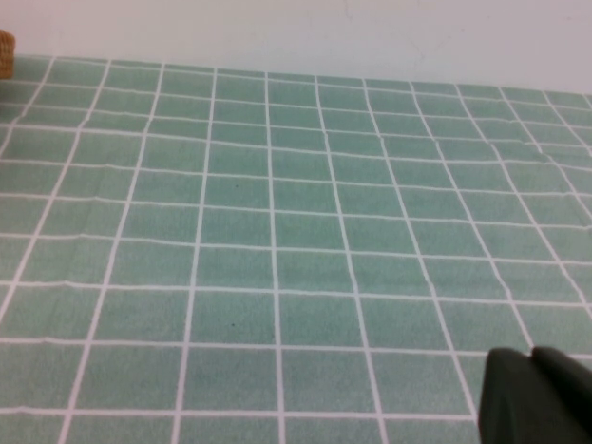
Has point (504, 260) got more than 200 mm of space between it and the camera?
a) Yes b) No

a

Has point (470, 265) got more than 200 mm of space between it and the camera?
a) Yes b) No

a

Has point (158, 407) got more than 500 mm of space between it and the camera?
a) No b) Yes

a

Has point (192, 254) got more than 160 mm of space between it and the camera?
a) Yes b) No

a

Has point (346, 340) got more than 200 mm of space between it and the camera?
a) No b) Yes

b

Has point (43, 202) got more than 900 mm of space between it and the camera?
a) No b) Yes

a

